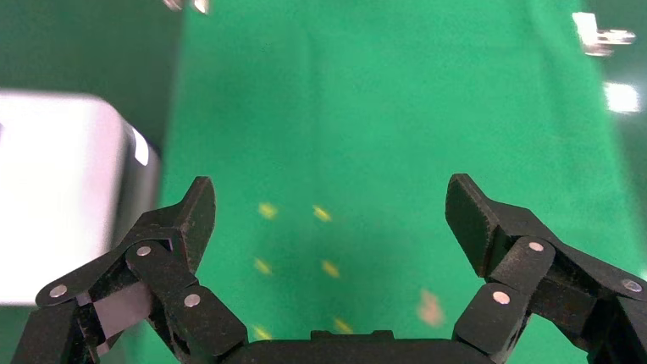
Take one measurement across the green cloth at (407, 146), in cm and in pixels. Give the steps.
Real size ≈ 54.5 cm
Endpoints: (167, 149), (618, 145)
Size in pixels = sqrt((618 - 167)^2 + (149 - 145)^2) = 451 px
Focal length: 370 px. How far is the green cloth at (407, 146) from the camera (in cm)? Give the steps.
Depth = focal length * real size / size in pixels = 370 * 54.5 / 451 = 44.7 cm
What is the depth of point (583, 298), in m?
0.093
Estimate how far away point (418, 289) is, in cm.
39.5
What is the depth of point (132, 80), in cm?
46.4
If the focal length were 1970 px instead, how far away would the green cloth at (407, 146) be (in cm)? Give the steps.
Depth = focal length * real size / size in pixels = 1970 * 54.5 / 451 = 238.1 cm
